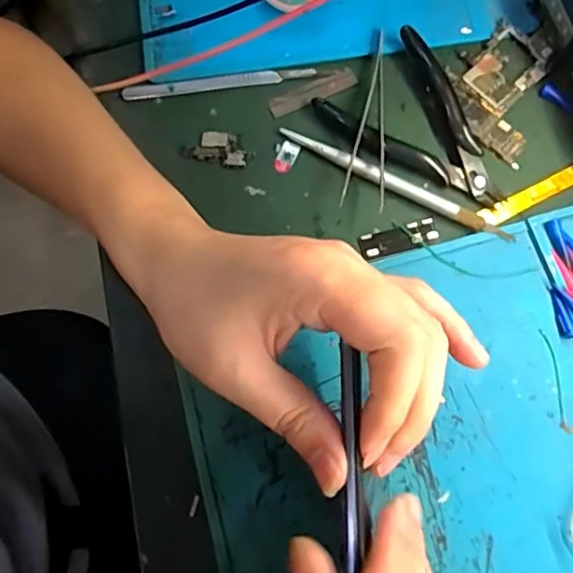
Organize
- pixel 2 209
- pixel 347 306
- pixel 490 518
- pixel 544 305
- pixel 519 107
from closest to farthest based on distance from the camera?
pixel 347 306 → pixel 490 518 → pixel 544 305 → pixel 519 107 → pixel 2 209

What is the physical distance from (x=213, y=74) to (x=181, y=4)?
0.062 meters

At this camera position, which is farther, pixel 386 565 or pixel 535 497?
pixel 535 497

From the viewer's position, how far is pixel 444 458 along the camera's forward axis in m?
0.296

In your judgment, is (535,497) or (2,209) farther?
(2,209)

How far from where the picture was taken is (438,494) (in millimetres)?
292

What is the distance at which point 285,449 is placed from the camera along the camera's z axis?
29.9cm

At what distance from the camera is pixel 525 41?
1.193ft

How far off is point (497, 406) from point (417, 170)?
0.452 feet

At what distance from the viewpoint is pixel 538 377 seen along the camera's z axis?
1.009ft

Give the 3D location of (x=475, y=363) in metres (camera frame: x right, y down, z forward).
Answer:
(0.077, 0.032, 0.241)

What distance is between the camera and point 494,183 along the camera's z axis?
339 millimetres

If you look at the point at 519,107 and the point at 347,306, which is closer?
the point at 347,306

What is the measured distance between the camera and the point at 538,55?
361 mm

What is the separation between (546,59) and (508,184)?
89 millimetres

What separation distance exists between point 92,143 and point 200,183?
0.262ft

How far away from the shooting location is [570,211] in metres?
0.331

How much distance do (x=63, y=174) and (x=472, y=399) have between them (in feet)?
0.757

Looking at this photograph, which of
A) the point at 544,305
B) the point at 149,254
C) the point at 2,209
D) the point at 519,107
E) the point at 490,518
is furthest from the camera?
the point at 2,209

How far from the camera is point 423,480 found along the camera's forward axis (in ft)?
0.966

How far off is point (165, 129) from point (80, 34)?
87 mm

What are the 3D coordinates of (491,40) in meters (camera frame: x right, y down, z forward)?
(0.127, -0.153, 0.364)

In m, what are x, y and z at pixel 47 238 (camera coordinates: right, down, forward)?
(-0.558, -0.113, 1.368)
